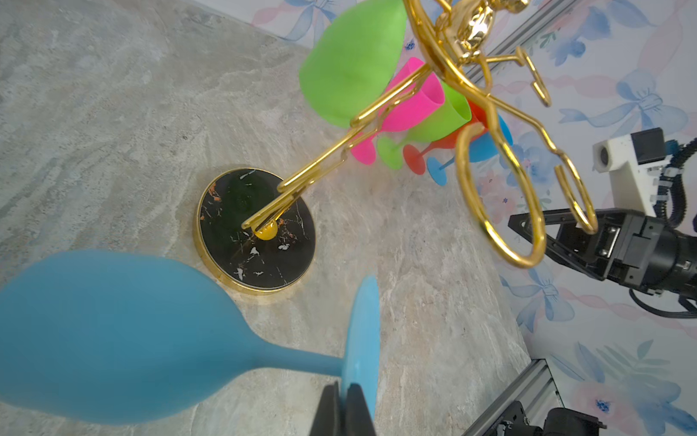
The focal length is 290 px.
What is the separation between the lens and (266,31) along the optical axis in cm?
55.8

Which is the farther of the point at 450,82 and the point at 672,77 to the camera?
the point at 672,77

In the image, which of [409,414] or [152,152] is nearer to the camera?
[152,152]

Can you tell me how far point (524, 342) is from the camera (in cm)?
77.1

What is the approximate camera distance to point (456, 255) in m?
0.65

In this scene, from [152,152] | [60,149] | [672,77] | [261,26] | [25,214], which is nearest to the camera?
[25,214]

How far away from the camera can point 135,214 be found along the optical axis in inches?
11.66

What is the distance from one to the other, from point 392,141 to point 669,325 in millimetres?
651

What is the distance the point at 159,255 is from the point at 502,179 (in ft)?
2.70

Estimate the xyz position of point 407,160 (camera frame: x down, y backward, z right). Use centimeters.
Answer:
(-12.2, -67.5, 13.4)

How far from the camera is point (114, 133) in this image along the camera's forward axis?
0.31m

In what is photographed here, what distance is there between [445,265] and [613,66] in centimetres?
53.5

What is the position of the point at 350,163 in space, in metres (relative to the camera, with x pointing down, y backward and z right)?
(-0.093, -0.543, 0.003)

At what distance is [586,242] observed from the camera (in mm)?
306

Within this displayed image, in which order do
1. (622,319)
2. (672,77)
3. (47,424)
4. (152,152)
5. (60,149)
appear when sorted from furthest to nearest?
(622,319) → (672,77) → (152,152) → (60,149) → (47,424)

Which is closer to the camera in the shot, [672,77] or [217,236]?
[217,236]

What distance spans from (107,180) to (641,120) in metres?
0.91

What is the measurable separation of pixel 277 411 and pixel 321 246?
206 mm

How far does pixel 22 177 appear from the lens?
253mm

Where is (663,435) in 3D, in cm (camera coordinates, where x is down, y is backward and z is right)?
(41.4, -58.1, 64.0)

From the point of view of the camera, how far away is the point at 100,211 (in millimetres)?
278

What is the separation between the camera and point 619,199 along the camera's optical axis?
32.7 centimetres

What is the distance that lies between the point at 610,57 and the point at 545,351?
64.7cm
